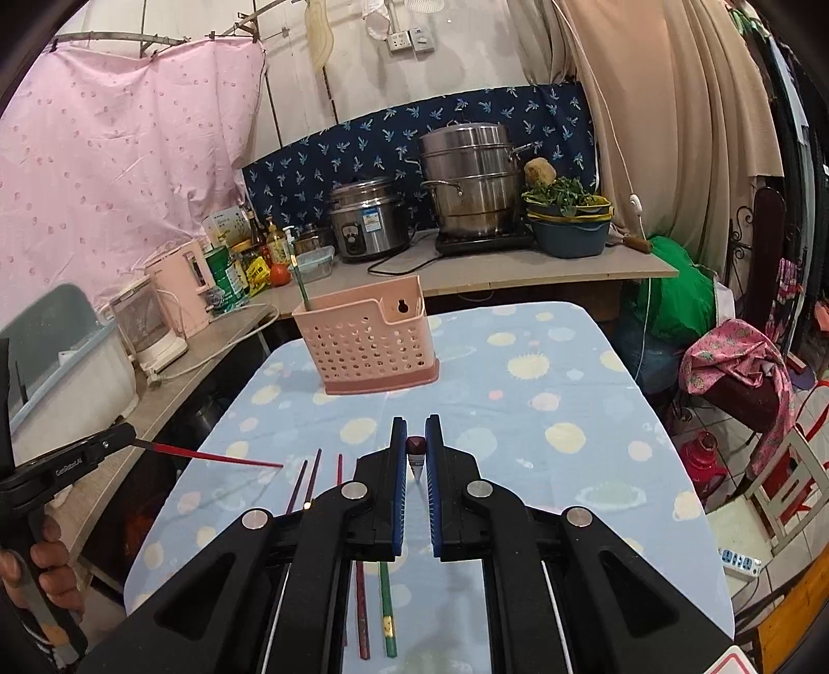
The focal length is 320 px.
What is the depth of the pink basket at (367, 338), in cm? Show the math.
True size ≈ 16.0 cm
Opposite edges: (354, 288), (377, 391)
Apparent size = √((377 - 354)² + (391 - 288)²) = 106 px
Depth = focal length · true size / apparent size = 320 · 16.0 / 106 = 48.3 cm
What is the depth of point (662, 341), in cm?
77.0
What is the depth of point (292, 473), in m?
0.372
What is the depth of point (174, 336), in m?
0.669
